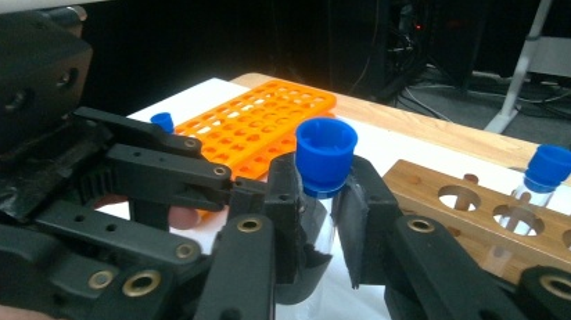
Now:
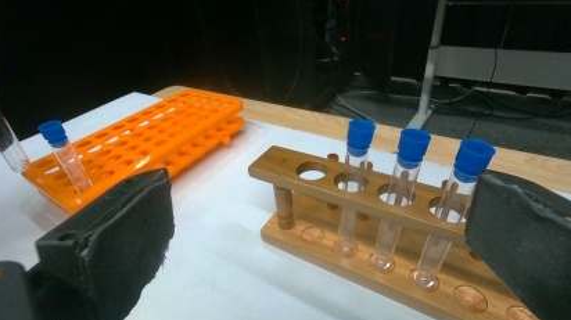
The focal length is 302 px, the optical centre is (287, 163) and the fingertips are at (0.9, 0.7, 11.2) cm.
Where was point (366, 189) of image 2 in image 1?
[544, 233]
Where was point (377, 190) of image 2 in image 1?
[562, 237]
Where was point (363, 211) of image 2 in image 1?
[542, 262]
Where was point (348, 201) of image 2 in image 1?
[520, 247]
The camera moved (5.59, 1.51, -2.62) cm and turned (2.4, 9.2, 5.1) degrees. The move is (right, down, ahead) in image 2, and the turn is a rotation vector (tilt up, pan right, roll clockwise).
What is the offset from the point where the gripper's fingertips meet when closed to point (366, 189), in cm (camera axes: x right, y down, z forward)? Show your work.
Same point in image 1: (544, 233)
Lens distortion: small
Without the rotation = (544, 233) rotated by (-2.4, -9.2, -5.1) degrees = (477, 219)
Shift in x = 477 - 366 = 111 px
Pixels from centre = 477 - 287 = 190 px
Depth = (focal length · move right - pixels from centre · move ahead) / shift = (302 · 5.59 - 190 · (-2.62)) / 111 = (1688.18 - (-497.8)) / 111 = 2185.98 / 111 = 19.7 cm
Right of the camera = (x - centre x) · depth / focal length = (366 - 287) · 19.7 / 302 = 5.2 cm
Down from the camera = (y - centre y) · depth / focal length = (189 - 163) · 19.7 / 302 = 1.7 cm
From the fingertips = (right, down, depth) - fingertips = (5.2, 1.7, 19.7) - (0.9, 0.7, 11.2) = (4.3, 1.0, 8.5) cm
Would closing now pinch that exact spot? no
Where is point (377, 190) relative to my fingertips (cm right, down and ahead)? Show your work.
Same point in image 1: (562, 237)
Lens distortion: small
Without the rotation = (562, 237) rotated by (-2.4, -9.2, -5.1) degrees = (491, 221)
Shift in x = 491 - 377 = 114 px
Pixels from centre = 491 - 287 = 204 px
Depth = (focal length · move right - pixels from centre · move ahead) / shift = (302 · 5.59 - 204 · (-2.62)) / 114 = (1688.18 - (-534.48)) / 114 = 2222.66 / 114 = 19.5 cm
Right of the camera = (x - centre x) · depth / focal length = (377 - 287) · 19.5 / 302 = 5.8 cm
Down from the camera = (y - centre y) · depth / focal length = (190 - 163) · 19.5 / 302 = 1.7 cm
From the fingertips = (right, down, depth) - fingertips = (5.8, 1.7, 19.5) - (0.9, 0.7, 11.2) = (4.9, 1.0, 8.3) cm
Would closing now pinch that exact spot? no
